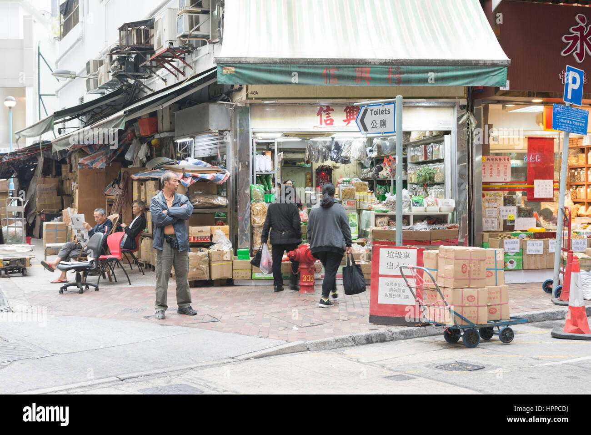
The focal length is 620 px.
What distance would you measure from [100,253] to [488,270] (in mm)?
7378

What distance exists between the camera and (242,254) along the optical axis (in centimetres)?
1191

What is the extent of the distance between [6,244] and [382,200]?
9.88 meters

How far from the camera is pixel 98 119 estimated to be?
17891mm

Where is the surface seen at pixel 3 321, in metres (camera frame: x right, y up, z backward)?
(-4.01, -1.43, -8.49)

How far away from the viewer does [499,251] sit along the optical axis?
771cm

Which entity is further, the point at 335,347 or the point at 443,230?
the point at 443,230

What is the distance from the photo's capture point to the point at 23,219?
1691cm

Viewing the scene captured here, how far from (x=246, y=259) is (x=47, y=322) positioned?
4265mm

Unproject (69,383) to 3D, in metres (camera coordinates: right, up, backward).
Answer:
(-2.11, -1.55, -5.75)

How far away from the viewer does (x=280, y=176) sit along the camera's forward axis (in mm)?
12562

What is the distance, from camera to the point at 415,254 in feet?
26.7

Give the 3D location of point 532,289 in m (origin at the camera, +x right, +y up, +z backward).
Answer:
(4.38, -1.33, -11.41)

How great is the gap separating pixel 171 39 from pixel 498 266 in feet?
29.1

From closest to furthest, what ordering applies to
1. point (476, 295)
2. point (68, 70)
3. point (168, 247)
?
point (476, 295)
point (168, 247)
point (68, 70)

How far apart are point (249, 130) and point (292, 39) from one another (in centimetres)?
195

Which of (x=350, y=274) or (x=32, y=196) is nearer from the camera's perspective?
(x=350, y=274)

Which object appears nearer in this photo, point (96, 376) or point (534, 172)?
point (96, 376)

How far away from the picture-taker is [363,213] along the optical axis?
12625 mm

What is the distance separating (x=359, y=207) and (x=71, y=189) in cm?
1297

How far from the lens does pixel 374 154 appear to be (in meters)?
13.0

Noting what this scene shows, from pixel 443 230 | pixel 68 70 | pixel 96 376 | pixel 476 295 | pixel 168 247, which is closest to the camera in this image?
pixel 96 376

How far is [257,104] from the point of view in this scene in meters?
12.0
